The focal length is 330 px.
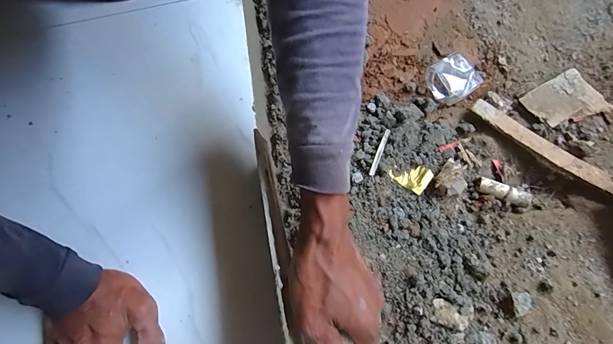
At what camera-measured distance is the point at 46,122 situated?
0.46 meters

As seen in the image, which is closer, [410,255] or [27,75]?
[410,255]

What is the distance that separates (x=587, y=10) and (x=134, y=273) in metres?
0.71

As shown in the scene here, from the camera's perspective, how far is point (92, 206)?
1.383ft

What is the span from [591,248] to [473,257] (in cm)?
13.1

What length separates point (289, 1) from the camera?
25.1 centimetres

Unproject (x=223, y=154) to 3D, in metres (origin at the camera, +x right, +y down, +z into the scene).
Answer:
(-0.104, -0.022, 0.415)

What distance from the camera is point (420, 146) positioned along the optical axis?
461 millimetres

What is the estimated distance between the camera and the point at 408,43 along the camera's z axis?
0.51 meters

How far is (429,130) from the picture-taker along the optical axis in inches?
18.15

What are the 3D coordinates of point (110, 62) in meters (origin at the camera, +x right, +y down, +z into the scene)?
(-0.286, -0.160, 0.483)

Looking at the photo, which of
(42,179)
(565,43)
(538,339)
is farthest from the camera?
(565,43)

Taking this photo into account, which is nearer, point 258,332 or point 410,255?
point 258,332

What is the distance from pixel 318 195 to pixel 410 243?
0.20 meters

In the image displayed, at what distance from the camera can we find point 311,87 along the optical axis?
258 mm

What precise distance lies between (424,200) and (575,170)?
0.604ft

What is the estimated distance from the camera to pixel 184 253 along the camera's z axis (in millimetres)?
395

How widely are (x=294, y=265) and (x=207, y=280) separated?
159 mm

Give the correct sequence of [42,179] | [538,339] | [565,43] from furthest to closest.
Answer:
[565,43] > [42,179] > [538,339]

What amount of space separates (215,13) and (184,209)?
0.28m

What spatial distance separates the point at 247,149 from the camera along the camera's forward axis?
0.42m

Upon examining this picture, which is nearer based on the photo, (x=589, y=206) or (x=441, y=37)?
(x=589, y=206)

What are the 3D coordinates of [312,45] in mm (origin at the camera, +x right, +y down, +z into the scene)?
(5, -95, 250)
